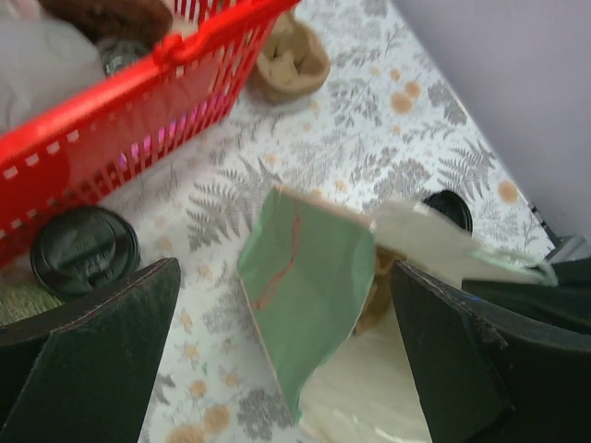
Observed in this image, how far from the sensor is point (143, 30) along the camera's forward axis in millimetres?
338

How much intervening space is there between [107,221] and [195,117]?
0.153 meters

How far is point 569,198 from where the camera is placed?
605 mm

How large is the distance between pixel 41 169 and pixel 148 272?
0.637 feet

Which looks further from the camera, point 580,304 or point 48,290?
point 48,290

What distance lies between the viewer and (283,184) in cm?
50.3

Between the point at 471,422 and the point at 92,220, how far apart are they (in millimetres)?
338

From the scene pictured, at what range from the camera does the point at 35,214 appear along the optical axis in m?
0.318

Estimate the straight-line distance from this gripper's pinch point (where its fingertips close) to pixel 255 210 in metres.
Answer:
0.338

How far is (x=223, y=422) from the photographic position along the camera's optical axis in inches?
16.23

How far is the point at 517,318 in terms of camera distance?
0.087 metres

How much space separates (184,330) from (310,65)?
15.39 inches

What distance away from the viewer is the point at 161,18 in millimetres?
325

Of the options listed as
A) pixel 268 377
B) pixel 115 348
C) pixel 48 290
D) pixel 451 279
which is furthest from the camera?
pixel 268 377

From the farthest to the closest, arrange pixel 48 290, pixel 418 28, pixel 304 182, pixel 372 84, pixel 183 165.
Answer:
pixel 418 28 > pixel 372 84 > pixel 304 182 > pixel 183 165 > pixel 48 290

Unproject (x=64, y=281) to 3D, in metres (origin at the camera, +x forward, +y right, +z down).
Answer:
(0.313, -0.196, 0.050)

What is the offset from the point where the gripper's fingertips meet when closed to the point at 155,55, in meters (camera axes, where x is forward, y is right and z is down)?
(0.088, -0.086, -0.130)

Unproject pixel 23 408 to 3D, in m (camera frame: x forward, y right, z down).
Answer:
(0.064, -0.047, 0.033)

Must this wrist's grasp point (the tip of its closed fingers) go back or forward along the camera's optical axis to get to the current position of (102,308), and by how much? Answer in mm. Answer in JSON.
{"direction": "back", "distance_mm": 58}

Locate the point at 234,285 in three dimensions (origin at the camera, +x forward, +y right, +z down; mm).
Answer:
(452, -68, 76)

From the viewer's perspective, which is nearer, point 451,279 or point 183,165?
point 451,279

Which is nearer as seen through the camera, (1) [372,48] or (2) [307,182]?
(2) [307,182]

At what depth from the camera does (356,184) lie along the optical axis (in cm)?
53.6

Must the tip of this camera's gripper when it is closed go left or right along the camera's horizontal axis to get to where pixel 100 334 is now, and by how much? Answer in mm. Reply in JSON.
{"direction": "left", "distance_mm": 45}

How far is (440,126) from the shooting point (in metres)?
0.608

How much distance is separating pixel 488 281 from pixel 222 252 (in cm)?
31.7

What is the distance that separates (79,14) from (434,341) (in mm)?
398
